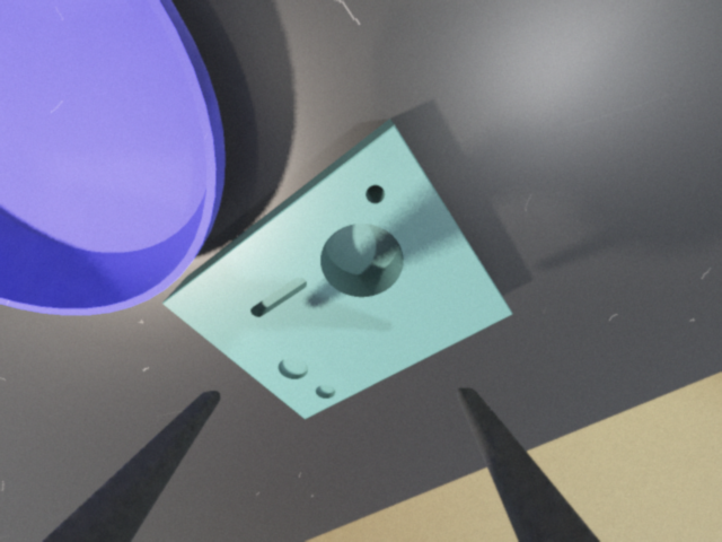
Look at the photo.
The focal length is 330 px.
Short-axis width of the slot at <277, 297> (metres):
0.006
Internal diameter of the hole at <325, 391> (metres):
0.011
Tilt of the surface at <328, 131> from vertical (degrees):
90
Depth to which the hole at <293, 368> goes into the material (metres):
0.003
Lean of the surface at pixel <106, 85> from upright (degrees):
90
